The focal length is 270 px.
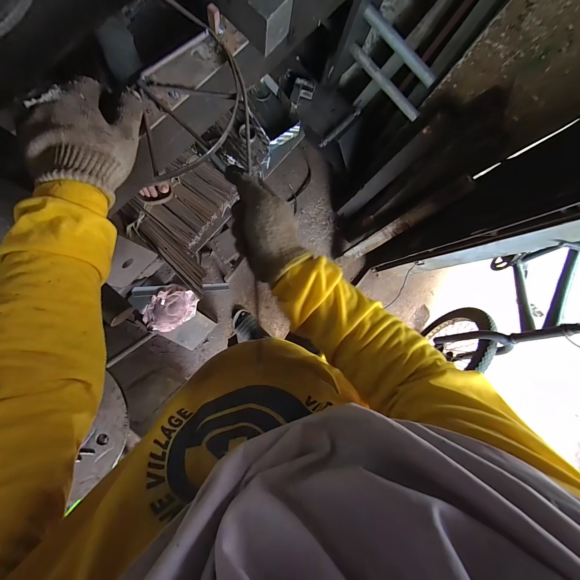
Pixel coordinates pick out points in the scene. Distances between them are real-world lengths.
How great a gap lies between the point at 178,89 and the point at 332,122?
782mm

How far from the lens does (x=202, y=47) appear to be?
1.108 feet

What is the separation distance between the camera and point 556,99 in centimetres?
66.6

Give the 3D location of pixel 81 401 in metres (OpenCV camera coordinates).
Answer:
(-0.192, 0.103, 0.250)

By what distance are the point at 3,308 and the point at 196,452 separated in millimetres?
196

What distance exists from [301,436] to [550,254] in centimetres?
142.8

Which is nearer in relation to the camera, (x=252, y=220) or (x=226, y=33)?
(x=252, y=220)

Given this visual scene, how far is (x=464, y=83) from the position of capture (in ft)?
2.457

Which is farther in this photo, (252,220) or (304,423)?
(252,220)

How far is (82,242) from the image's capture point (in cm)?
26.0

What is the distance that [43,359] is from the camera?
0.728 ft

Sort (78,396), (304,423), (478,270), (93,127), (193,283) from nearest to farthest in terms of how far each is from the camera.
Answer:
(304,423) → (78,396) → (93,127) → (193,283) → (478,270)

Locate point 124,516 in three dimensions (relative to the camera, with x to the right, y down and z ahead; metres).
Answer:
(-0.103, 0.141, 0.169)

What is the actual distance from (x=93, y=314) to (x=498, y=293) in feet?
4.720

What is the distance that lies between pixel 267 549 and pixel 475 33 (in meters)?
1.076

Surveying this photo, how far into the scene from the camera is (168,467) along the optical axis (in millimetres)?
216

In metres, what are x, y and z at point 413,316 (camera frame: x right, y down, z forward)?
(0.661, 0.145, 1.449)

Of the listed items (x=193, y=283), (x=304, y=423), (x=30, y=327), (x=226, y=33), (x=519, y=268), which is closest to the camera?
(x=304, y=423)

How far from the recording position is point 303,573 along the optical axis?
12.8 centimetres

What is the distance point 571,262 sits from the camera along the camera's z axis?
3.010 feet

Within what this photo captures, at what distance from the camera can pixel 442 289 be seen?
143.3cm

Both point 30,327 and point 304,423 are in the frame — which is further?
point 30,327

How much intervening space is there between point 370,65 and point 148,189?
706 millimetres
